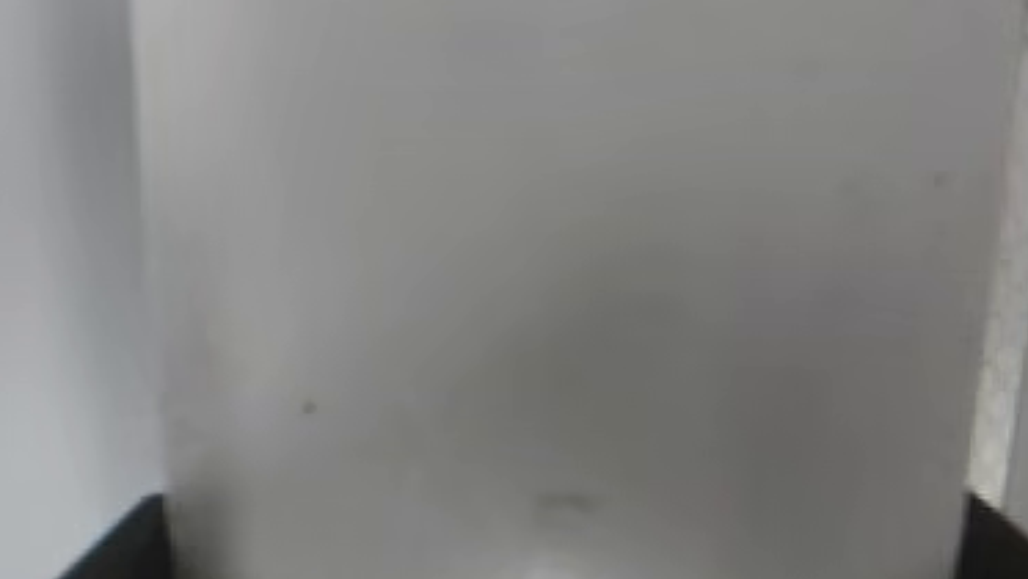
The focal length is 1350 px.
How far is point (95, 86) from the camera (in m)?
0.122
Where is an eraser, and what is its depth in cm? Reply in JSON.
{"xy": [560, 376], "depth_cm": 9.8}
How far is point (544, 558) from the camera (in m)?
0.102
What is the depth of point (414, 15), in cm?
9.2
